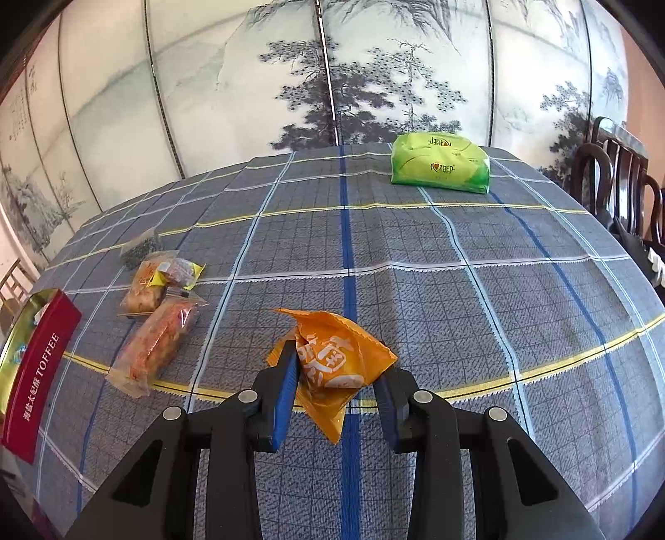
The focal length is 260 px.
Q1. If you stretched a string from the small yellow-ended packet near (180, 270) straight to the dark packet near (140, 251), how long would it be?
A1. It comes to 12.4 cm.

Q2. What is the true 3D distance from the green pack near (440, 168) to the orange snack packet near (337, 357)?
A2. I get 28.4 cm.

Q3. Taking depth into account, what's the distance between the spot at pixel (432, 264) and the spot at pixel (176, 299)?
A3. About 21.7 cm.

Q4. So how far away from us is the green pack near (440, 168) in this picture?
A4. Maybe 28.1 cm.

